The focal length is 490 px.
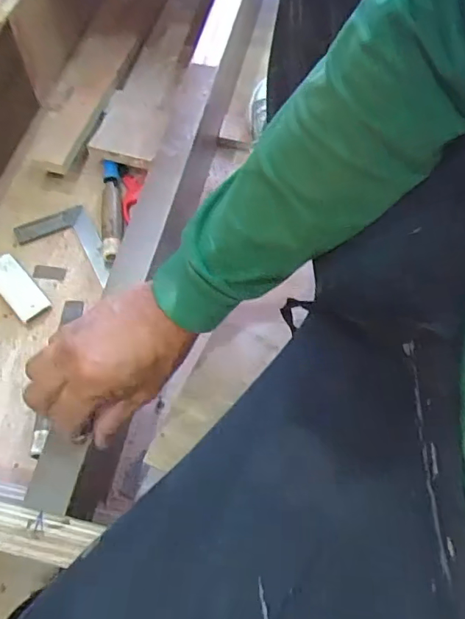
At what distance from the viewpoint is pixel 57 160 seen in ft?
2.209

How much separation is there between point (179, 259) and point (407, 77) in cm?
19.1

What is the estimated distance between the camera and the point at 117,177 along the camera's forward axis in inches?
28.06

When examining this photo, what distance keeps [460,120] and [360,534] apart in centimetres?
23.5

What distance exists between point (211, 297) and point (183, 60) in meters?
0.590

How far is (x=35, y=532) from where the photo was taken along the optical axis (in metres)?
0.386

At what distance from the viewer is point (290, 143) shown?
1.041ft

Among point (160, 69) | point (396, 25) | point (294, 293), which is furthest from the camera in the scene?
point (160, 69)

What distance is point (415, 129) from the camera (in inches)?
11.04

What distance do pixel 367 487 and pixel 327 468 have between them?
0.077 feet

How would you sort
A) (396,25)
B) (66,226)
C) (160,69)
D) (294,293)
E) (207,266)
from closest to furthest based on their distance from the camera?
(396,25), (207,266), (294,293), (66,226), (160,69)

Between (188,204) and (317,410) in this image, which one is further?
(188,204)

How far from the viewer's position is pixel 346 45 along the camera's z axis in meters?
0.268

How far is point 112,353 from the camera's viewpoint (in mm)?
357

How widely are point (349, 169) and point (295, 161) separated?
0.119 ft

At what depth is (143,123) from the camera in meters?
0.723

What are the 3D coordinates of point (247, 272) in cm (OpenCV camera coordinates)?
(1.1, -2.7, 35.0)

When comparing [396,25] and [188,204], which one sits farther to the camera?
[188,204]

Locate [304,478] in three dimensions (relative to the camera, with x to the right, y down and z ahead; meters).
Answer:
(0.041, 0.096, 0.277)

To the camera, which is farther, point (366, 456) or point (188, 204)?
point (188, 204)

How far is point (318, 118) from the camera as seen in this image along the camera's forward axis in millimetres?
294

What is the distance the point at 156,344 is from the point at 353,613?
0.213m

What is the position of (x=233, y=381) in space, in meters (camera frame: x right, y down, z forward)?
(0.001, 0.064, 0.437)
